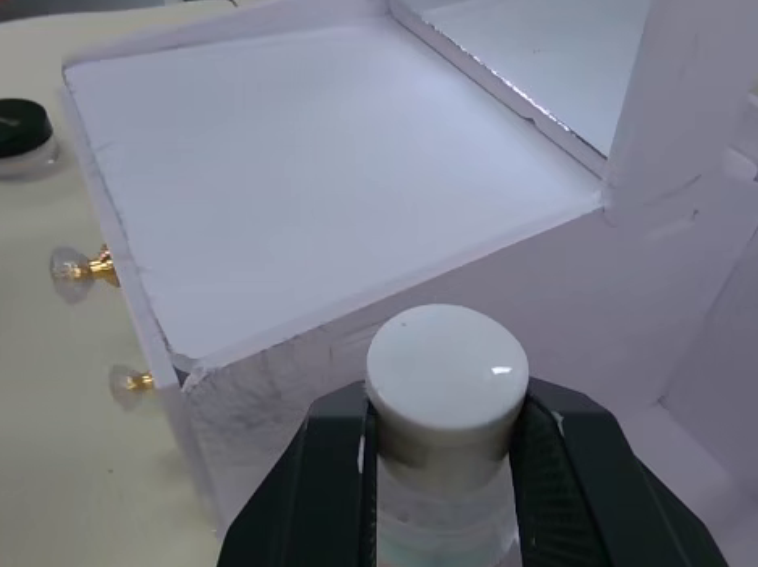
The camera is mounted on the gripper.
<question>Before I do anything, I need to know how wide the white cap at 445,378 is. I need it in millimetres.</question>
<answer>Somewhere near 23 mm.</answer>
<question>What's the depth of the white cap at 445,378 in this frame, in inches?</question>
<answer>Approximately 3.6 in.</answer>
